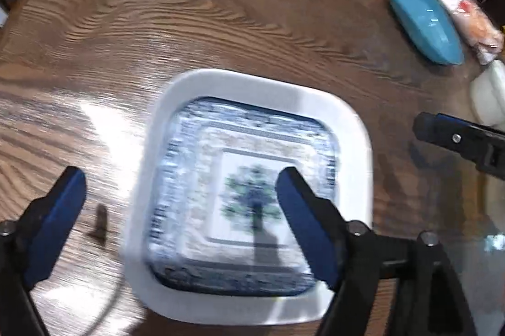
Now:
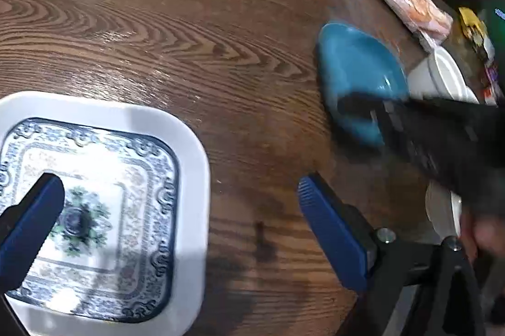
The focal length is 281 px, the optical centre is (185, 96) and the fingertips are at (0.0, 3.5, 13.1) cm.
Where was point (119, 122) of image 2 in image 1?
[292, 105]
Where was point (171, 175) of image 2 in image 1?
[332, 153]
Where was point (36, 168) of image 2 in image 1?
[213, 148]
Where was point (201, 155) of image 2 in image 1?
[363, 135]
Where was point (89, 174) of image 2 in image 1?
[267, 153]
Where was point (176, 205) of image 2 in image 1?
[336, 180]
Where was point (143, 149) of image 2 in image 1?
[310, 130]
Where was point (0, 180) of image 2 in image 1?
[170, 160]
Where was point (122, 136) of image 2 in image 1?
[292, 118]
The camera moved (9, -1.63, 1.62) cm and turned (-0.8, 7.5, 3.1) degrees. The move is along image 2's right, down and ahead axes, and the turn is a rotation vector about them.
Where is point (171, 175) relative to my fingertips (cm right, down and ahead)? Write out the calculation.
In image 1: (332, 153)
Lens distortion: too large to triangulate
Estimated depth: about 17.3 cm
Right of the camera = (x - centre x) * depth / focal length = (171 - 185) * 17.3 / 281 = -0.9 cm
Down from the camera = (y - centre y) * depth / focal length = (175 - 96) * 17.3 / 281 = 4.9 cm
Offset = (right, down, depth) - fingertips = (-0.9, 4.9, 17.3) - (0.0, 3.5, 13.1) = (-0.9, 1.4, 4.2) cm
Between the fingers? no
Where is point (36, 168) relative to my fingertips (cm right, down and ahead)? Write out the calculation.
In image 1: (213, 148)
Lens distortion: too large to triangulate
Estimated depth: about 15.4 cm
Right of the camera: about -9.3 cm
Down from the camera: about 4.5 cm
Offset = (right, down, depth) - fingertips = (-9.3, 4.5, 15.4) - (0.0, 3.5, 13.1) = (-9.3, 1.0, 2.3) cm
Between the fingers? no
